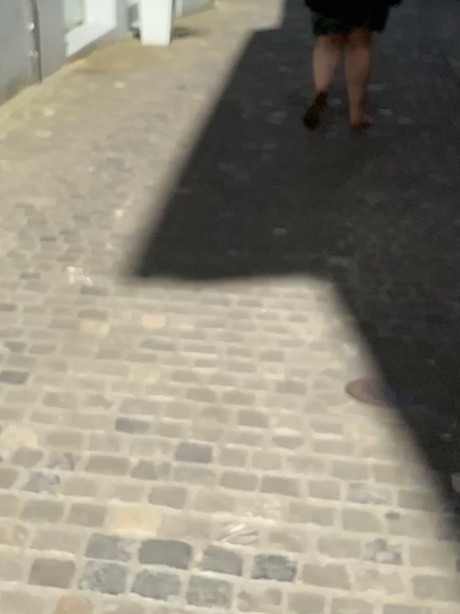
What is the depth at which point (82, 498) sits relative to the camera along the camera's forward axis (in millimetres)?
2474

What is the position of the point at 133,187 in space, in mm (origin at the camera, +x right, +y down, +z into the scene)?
(-422, -526, 4865)

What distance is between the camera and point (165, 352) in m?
3.22

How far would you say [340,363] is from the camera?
3.22 m

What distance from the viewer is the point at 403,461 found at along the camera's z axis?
2707 mm

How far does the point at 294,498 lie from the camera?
2.53 m

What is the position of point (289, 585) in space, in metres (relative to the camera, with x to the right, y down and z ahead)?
(0.11, 0.53, 2.23)

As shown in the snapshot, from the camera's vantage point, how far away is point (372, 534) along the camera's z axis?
2.41 metres

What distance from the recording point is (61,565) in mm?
2245

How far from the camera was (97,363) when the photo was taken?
3127 mm

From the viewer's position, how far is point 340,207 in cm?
465
